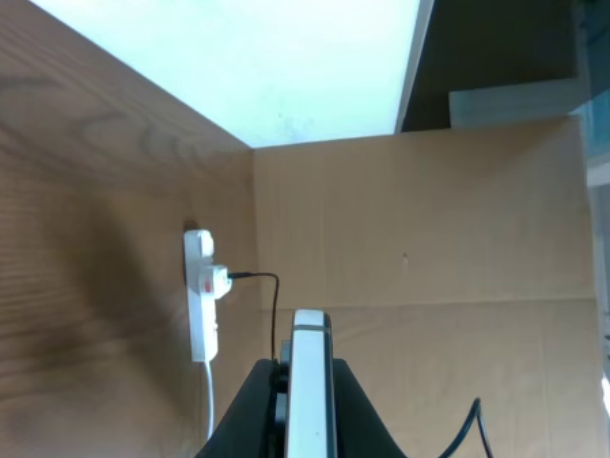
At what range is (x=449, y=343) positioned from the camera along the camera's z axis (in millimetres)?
1023

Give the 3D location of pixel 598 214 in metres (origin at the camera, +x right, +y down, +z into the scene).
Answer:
(2.156, -0.110, 3.222)

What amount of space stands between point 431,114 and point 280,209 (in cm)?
43.1

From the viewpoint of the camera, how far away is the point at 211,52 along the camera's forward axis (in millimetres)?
511

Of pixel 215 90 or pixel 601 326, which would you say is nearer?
pixel 215 90

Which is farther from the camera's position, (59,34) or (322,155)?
(322,155)

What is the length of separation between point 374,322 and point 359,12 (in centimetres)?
77.3

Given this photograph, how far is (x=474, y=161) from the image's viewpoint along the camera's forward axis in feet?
3.327

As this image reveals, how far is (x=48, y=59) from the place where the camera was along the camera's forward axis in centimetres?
41.5

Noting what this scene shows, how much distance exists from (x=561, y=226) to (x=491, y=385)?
391mm

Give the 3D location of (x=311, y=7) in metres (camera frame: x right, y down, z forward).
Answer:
(0.006, -0.211, 0.417)

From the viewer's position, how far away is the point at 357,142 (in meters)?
1.072

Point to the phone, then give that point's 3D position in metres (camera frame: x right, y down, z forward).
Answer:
(310, 347), at (0.001, 0.022, 0.084)

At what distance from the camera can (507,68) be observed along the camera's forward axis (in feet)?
3.139

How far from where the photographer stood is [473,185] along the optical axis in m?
1.015

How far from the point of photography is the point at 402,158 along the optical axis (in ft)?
3.442

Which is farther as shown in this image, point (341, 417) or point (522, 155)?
point (522, 155)

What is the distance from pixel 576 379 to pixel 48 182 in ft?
3.526
